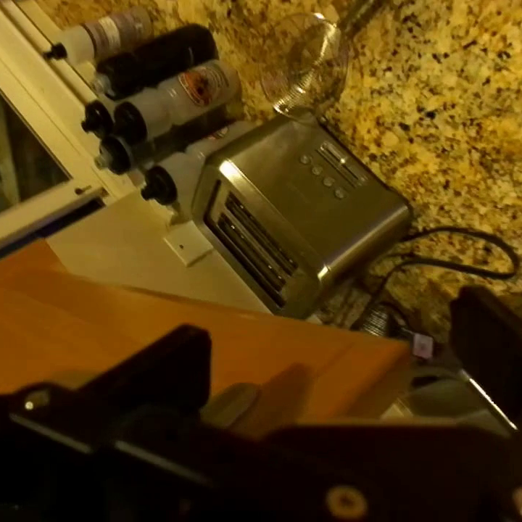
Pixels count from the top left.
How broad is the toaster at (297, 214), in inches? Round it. 10
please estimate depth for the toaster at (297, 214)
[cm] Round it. 71
